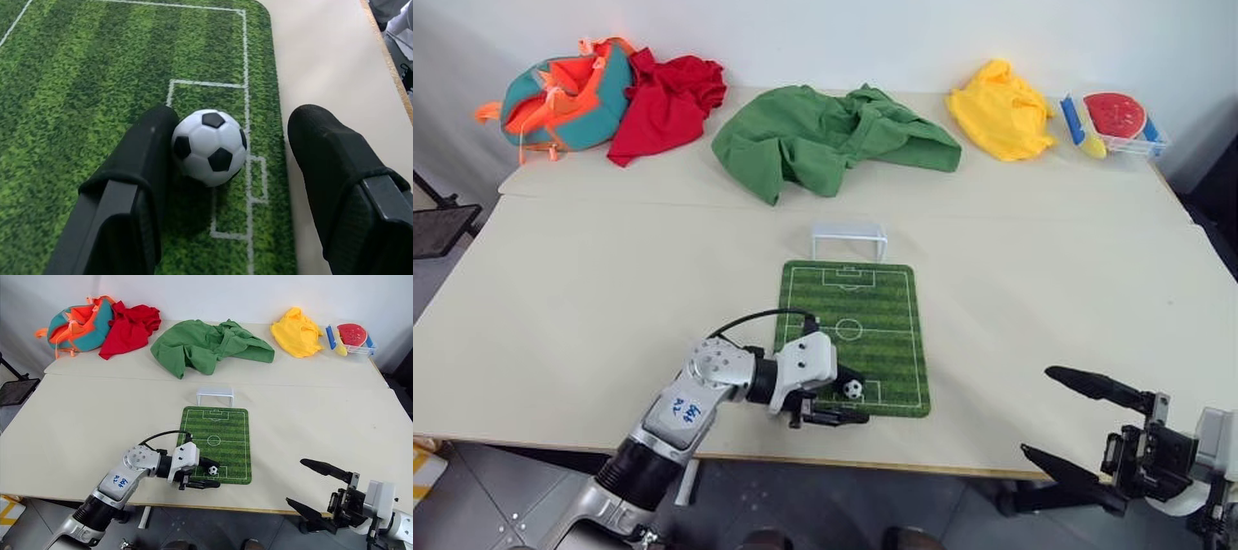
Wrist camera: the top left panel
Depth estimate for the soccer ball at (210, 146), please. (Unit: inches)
Depth: 3.4 inches.
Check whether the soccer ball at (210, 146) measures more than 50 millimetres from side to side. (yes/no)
No
